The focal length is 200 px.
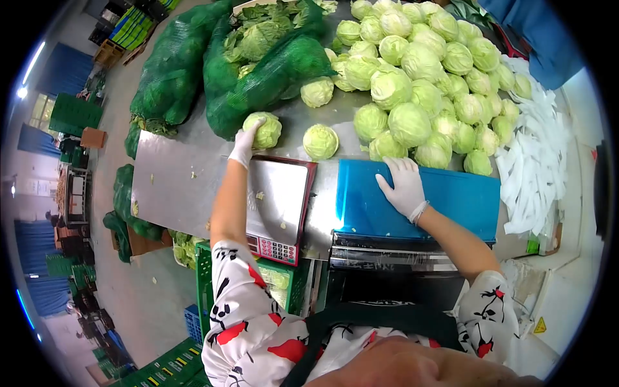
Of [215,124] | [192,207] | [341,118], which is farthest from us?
[192,207]

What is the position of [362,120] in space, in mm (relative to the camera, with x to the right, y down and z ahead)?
(157, -197, 510)

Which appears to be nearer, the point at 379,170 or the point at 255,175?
the point at 379,170

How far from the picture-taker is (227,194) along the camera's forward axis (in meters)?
0.39

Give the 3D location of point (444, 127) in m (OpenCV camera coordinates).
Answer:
(0.384, -0.181, 0.431)

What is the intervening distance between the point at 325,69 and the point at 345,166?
0.29m

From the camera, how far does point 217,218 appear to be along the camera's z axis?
0.37 m

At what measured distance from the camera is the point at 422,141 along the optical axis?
38.9 centimetres

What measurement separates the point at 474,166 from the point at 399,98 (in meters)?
0.34

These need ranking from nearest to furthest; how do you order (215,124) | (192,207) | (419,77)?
(419,77)
(215,124)
(192,207)

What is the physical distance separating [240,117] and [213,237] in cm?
36.1

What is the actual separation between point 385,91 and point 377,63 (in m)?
0.13

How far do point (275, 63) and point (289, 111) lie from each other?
0.22m

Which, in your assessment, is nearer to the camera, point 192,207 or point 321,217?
point 321,217

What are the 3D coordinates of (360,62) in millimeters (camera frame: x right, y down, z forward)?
(146, -344, 433)

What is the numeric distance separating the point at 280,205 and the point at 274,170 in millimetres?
101

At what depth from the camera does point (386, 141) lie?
0.47m

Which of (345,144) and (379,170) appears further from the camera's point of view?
(345,144)

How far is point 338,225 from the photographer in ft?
2.05

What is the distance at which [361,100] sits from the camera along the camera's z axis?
63.4cm

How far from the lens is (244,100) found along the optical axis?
1.660 ft

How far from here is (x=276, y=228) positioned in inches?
21.40

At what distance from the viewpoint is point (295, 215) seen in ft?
1.76
